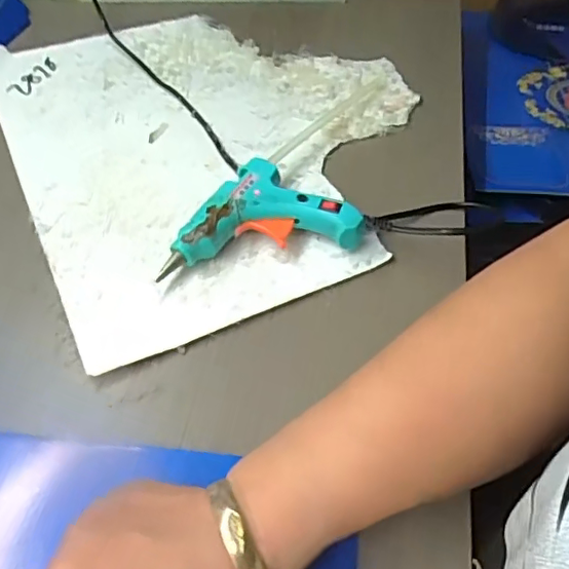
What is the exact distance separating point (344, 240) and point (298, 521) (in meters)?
0.211

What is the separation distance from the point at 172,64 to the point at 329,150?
7.68 inches

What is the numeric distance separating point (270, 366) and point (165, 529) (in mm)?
148

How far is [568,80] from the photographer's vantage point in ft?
2.136

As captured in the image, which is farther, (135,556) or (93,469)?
(93,469)

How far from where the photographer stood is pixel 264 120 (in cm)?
51.7

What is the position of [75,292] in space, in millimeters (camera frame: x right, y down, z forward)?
(-139, 5, 390)

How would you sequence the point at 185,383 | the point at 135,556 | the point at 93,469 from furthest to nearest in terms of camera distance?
the point at 185,383
the point at 93,469
the point at 135,556

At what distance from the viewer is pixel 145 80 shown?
553 millimetres

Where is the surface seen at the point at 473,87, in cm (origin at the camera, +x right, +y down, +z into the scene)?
(19.7, -20.4, 60.8)

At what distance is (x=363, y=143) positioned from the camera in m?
0.503

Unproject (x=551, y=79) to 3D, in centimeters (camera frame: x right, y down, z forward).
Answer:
(29.9, -22.9, 65.7)

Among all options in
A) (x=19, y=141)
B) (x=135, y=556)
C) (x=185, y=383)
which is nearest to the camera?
(x=135, y=556)

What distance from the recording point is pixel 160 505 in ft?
0.826

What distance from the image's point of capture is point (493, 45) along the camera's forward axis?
0.667 metres

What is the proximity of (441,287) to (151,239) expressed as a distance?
0.688ft

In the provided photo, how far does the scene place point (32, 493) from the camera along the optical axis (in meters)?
0.308

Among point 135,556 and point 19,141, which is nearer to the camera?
point 135,556

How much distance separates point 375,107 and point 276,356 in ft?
0.889

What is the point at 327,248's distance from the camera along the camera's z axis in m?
0.421

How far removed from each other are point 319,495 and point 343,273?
19.1 centimetres

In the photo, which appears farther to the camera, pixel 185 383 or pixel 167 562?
pixel 185 383

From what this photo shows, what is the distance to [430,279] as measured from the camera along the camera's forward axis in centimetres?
41.5
